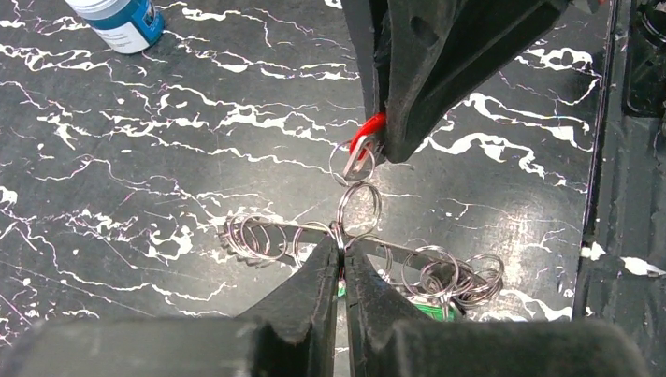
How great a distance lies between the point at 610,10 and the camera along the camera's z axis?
1.227 ft

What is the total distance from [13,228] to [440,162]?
39.6 cm

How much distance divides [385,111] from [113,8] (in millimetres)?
356

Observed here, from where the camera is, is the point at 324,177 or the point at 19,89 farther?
the point at 19,89

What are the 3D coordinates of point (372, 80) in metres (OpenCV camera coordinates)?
(0.013, -0.035, 0.134)

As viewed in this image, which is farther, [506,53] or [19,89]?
[19,89]

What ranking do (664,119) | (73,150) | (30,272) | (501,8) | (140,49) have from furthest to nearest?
1. (140,49)
2. (73,150)
3. (30,272)
4. (664,119)
5. (501,8)

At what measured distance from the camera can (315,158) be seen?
0.363 m

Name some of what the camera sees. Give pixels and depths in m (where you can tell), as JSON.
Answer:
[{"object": "keyring", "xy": [256, 238]}, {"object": "red key", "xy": [367, 136], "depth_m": 0.146}]

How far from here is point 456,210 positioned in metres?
0.328

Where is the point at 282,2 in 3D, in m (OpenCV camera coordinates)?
(-0.053, -0.196, 0.432)

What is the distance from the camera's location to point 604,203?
31.5 cm

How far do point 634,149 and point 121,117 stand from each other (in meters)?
0.472

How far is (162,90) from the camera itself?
1.358 feet

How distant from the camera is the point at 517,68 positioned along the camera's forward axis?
1.202 ft

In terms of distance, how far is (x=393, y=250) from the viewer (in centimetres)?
32.4

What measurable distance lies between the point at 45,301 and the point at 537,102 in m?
0.464

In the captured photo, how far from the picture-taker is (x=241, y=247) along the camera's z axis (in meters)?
0.341
